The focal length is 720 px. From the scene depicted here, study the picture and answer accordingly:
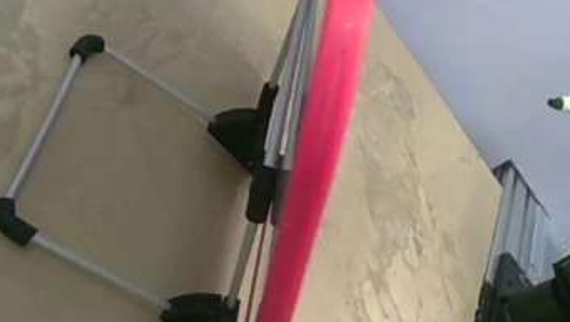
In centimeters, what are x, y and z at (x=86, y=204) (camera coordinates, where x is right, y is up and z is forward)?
(-10.7, -2.4, 39.2)

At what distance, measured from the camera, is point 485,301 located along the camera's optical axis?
0.694m

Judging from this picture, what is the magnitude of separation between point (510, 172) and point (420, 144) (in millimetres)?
221

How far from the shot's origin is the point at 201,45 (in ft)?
1.792

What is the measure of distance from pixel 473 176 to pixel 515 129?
11.1cm

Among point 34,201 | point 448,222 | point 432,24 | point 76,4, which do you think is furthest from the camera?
point 432,24

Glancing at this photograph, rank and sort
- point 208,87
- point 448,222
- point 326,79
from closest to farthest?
point 326,79, point 208,87, point 448,222

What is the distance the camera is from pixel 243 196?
499mm

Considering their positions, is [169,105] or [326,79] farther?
[169,105]

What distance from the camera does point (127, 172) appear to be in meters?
0.426

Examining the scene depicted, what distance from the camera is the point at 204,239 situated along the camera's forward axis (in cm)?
44.8

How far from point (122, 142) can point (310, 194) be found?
0.347m

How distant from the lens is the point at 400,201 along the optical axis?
2.212 ft

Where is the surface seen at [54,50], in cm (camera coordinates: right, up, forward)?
(-13.4, 6.3, 43.0)

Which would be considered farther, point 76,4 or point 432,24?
point 432,24

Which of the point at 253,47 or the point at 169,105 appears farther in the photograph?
the point at 253,47

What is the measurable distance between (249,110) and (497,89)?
1.621ft

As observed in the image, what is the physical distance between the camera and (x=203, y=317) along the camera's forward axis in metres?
0.400

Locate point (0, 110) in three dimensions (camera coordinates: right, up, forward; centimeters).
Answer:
(-14.7, 2.5, 38.1)

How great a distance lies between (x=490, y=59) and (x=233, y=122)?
0.494 meters

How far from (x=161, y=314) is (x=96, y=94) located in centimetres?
14.0

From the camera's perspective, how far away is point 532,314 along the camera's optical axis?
0.675m

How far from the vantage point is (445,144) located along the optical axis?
830mm
